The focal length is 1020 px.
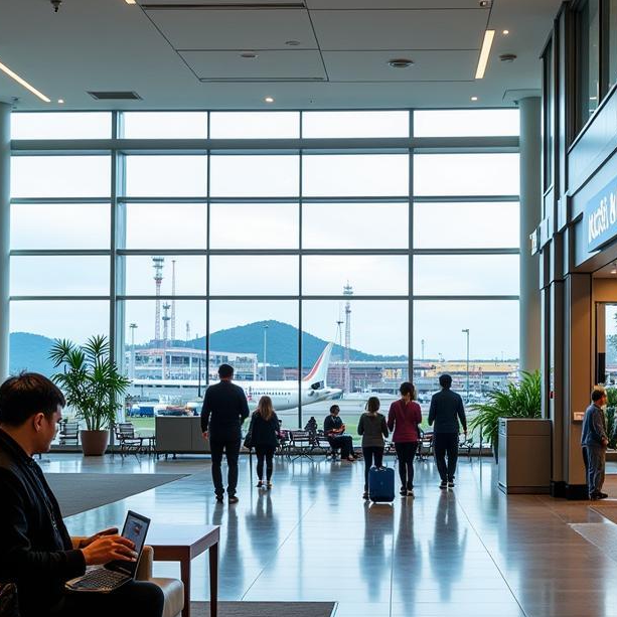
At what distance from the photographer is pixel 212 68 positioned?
1771 centimetres

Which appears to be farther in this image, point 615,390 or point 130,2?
point 615,390

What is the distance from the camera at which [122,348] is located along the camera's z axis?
21.7m

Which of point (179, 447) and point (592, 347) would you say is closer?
point (592, 347)

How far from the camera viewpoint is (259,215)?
2153 cm

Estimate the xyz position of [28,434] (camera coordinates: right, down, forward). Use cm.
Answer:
(-98, 44, 359)

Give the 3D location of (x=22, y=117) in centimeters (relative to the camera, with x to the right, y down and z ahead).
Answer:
(-592, -394, 2178)

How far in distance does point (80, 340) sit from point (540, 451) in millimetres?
11267

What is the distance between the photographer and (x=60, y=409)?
12.6 feet

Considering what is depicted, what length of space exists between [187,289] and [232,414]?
940cm

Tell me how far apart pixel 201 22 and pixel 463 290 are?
8341mm

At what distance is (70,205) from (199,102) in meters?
3.65

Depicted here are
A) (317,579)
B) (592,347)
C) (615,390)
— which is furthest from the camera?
(615,390)

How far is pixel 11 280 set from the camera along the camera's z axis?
2162 cm

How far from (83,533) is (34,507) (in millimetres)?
5693

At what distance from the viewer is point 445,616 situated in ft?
19.6

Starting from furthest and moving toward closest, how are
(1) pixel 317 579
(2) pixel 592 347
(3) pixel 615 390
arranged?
(3) pixel 615 390 > (2) pixel 592 347 > (1) pixel 317 579

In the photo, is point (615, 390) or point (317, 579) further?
point (615, 390)

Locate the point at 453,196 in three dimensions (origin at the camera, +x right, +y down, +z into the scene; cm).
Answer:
(300, -230, 2111)

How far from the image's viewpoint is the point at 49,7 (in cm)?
1474

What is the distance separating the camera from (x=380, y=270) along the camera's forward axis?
2120 centimetres

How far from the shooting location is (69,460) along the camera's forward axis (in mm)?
19479

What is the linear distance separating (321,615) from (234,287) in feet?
51.6
